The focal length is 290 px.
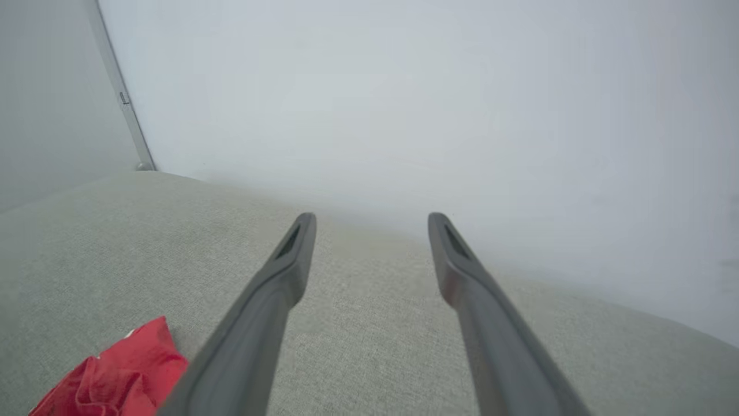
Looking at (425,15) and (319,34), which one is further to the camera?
(319,34)

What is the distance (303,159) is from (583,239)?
0.56 meters

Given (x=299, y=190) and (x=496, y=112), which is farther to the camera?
(x=299, y=190)

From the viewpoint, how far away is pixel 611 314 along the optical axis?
32.4 centimetres

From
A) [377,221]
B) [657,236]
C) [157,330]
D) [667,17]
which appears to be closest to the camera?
[157,330]

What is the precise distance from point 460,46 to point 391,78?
0.12 metres

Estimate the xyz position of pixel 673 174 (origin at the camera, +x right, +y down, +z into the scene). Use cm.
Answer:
(42.6, -4.2, 37.0)

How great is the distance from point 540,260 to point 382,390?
0.42 metres

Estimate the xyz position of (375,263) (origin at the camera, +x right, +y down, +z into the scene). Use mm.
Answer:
(11, 77, 369)

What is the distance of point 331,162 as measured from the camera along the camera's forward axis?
1.993 ft

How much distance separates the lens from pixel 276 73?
574mm

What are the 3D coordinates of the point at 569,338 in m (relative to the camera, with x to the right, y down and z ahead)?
(0.211, 0.139, 0.285)

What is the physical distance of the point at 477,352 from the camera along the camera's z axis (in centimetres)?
6.4

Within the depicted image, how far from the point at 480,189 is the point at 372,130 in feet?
0.74

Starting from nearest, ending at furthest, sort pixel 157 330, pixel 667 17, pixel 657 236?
1. pixel 157 330
2. pixel 667 17
3. pixel 657 236

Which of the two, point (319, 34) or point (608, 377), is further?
point (319, 34)

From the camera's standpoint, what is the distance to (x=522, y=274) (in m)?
0.54

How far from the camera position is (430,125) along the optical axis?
485 millimetres

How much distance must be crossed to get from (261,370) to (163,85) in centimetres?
94.4

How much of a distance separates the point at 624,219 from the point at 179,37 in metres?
0.96

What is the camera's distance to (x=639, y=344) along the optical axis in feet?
0.93

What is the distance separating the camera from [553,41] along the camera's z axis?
36.8cm

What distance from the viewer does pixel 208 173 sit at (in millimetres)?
830
